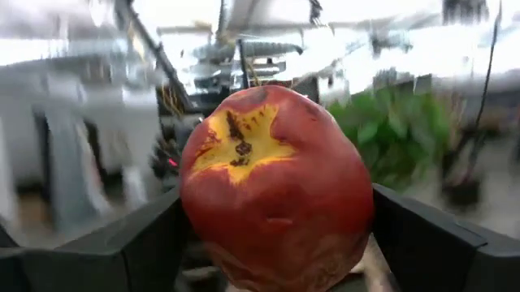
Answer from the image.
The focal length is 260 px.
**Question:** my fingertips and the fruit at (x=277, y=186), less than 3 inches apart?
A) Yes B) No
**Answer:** A

